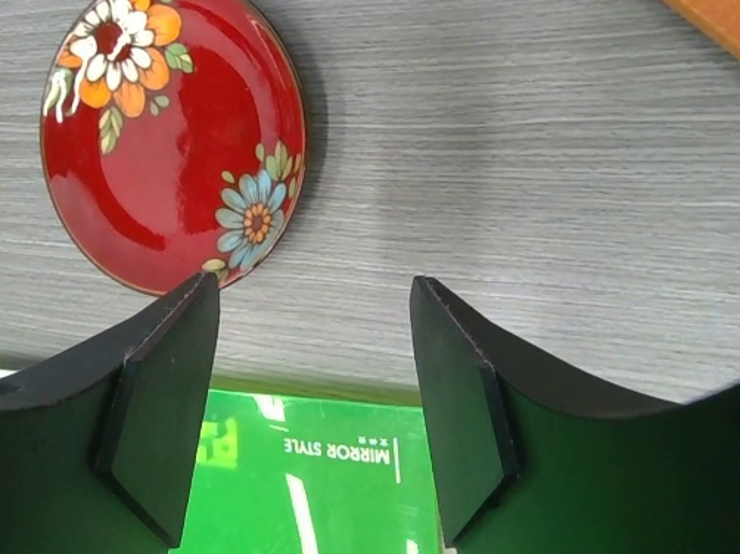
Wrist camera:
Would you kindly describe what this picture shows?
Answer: A wrist-camera view shows two dark gripper fingers above a grey wood-grain surface, with a red floral plate at the upper left, a glossy green box at the bottom and an orange-brown edge in the top right corner.
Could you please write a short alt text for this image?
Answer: A gripper's dark jaws reach over a grey wood-grain surface with a round, flower-decorated item and a shiny package.
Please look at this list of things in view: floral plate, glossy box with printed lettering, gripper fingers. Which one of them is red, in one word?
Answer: Plate
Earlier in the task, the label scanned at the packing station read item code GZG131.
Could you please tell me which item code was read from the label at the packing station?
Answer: Item code GZG131
How long is a straight line from the fingertips to the red plate at x=173, y=130?
Answer: 0.161 metres
